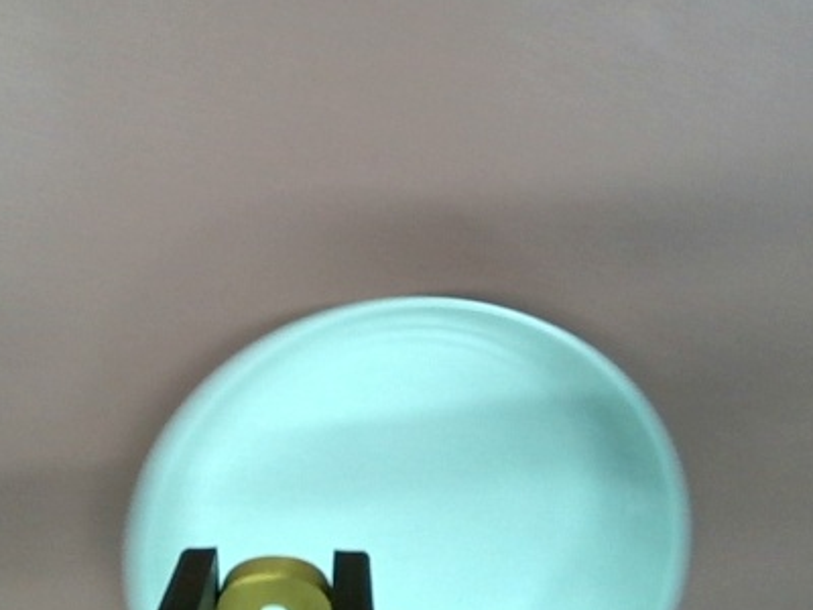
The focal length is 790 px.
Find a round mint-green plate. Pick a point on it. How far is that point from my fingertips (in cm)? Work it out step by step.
Where the fingertips would meet: pixel (278, 598), depth ≈ 16.4 cm
Round mint-green plate: pixel (454, 440), depth ≈ 29.1 cm
Ahead = object depth - fingertip depth = 29.1 - 16.4 = 12.7 cm
Right of the fingertips ≈ 5.7 cm
Down from the fingertips ≈ -1.2 cm
Straight-line distance = √(ahead² + right² + down²) = √(12.7² + 5.7² + (-1.2)²) = 14.0 cm
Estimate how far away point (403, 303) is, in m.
0.268
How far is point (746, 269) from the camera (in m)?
0.290
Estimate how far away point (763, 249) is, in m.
0.289
